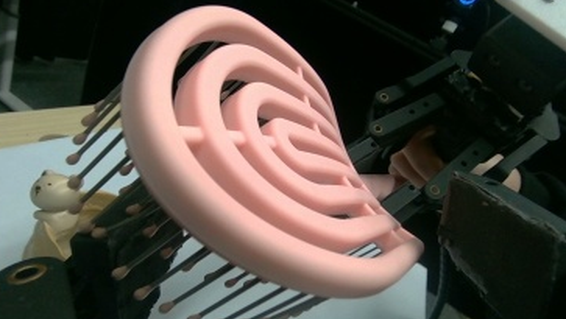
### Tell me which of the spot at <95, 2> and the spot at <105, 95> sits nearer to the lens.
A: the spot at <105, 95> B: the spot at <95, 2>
A

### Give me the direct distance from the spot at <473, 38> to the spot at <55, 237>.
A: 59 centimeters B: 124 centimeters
B

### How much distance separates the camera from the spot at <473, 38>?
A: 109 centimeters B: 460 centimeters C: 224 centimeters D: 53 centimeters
A

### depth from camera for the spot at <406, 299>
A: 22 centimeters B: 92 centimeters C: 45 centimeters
C

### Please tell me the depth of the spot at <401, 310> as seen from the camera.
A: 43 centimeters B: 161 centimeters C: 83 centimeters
A

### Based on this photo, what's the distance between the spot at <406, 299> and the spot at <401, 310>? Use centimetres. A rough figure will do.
3 centimeters

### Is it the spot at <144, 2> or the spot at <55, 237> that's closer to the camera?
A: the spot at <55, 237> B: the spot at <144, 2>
A

